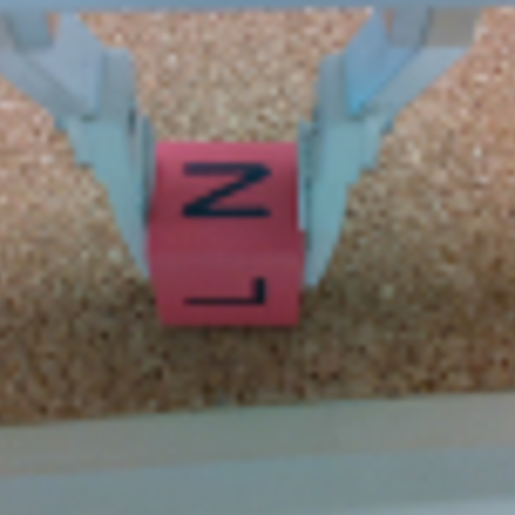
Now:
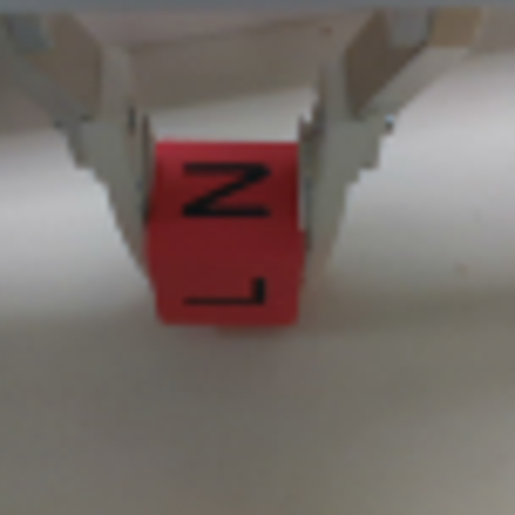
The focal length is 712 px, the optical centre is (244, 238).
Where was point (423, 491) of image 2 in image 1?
out of view
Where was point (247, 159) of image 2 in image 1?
moved
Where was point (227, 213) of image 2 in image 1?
moved
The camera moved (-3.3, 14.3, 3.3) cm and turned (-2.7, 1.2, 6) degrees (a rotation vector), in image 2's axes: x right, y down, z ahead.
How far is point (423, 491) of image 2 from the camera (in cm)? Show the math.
In image 1: out of view, so can't triangulate
Estimated depth ≈ 16.3 cm
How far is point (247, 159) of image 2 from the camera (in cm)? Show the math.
In image 1: it moved, so can't triangulate
Estimated depth ≈ 17.7 cm
